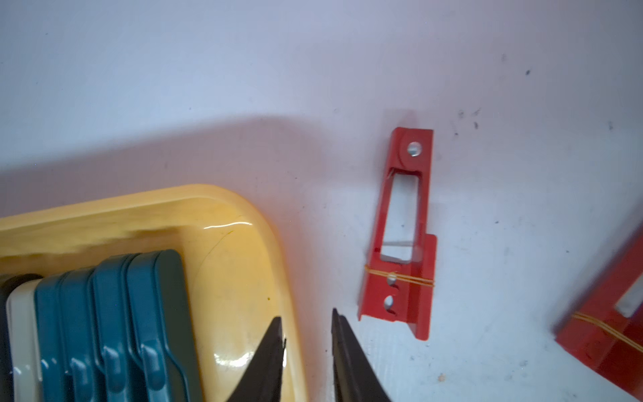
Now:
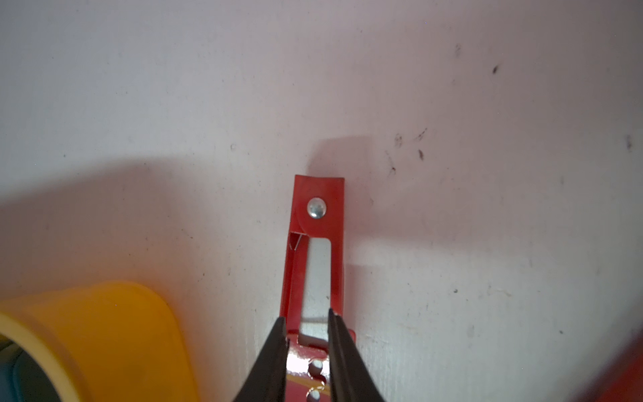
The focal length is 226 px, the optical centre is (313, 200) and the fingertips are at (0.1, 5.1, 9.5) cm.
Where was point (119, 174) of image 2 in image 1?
[238, 126]
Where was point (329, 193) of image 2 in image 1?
[422, 140]
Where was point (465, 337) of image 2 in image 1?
[502, 255]
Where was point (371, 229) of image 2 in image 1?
[438, 176]
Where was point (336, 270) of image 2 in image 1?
[424, 197]
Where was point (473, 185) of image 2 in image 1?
[511, 148]
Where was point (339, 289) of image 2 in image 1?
[423, 210]
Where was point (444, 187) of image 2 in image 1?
[491, 148]
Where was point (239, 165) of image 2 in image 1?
[339, 125]
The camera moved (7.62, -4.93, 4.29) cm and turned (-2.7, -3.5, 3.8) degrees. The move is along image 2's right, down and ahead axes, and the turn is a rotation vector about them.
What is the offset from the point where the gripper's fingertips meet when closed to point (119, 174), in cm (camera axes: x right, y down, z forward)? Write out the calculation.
Match in image 1: (238, 126)
Lens distortion: small
With the camera's turn undone = (238, 126) rotated by (2.7, 3.5, -3.8) degrees = (247, 120)
Parallax in x = 247 − 119 = 128 px
Pixels from centre = 247 − 313 = -66 px
Depth = (focal length × move right − pixels from centre × move ahead) ÷ parallax = (226 × 7.62 − (-66) × 4.29) ÷ 128 = (1722.12 − (-283.14)) ÷ 128 = 2005.26 ÷ 128 = 15.7 cm
Right of the camera = (x − centre x) × depth ÷ focal length = (119 − 313) × 15.7 ÷ 226 = -13.5 cm
Down from the camera = (y − centre y) × depth ÷ focal length = (174 − 200) × 15.7 ÷ 226 = -1.8 cm
From the fingertips = (right, down, depth) − fingertips = (-13.5, -1.8, 15.7) − (0.1, 5.1, 9.5) = (-13.6, -6.9, 6.2) cm
Between the fingers? no
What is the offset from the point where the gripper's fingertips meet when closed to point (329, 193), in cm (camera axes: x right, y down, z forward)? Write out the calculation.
Match in image 1: (422, 140)
Lens distortion: small
With the camera's turn undone = (422, 140) rotated by (2.7, 3.5, -3.8) degrees = (436, 118)
Parallax in x = 436 − 329 = 107 px
Pixels from centre = 436 − 313 = 123 px
Depth = (focal length × move right − pixels from centre × move ahead) ÷ parallax = (226 × 7.62 − 123 × 4.29) ÷ 107 = (1722.12 − 527.67) ÷ 107 = 1194.45 ÷ 107 = 11.2 cm
Right of the camera = (x − centre x) × depth ÷ focal length = (329 − 313) × 11.2 ÷ 226 = 0.8 cm
Down from the camera = (y − centre y) × depth ÷ focal length = (193 − 200) × 11.2 ÷ 226 = -0.3 cm
From the fingertips = (right, down, depth) − fingertips = (0.8, -0.3, 11.2) − (0.1, 5.1, 9.5) = (0.7, -5.4, 1.7) cm
Between the fingers? no
